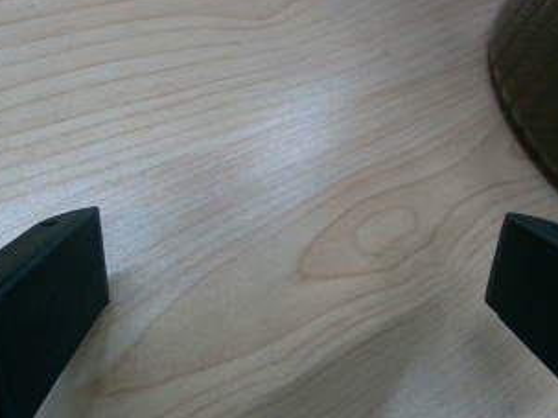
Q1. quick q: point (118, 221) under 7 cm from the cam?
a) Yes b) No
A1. b) No

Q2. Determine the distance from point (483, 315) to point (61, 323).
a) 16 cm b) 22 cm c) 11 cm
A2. c) 11 cm

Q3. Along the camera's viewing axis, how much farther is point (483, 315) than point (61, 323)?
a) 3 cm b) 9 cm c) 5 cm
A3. c) 5 cm

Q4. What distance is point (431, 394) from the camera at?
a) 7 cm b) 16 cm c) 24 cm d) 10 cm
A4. d) 10 cm

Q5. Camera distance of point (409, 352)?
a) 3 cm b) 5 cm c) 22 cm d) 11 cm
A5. d) 11 cm

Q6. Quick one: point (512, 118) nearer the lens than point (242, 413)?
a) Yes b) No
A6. b) No

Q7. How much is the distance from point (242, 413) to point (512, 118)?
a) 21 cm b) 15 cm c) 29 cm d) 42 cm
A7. b) 15 cm

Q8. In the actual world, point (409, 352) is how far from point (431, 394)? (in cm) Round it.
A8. 1 cm

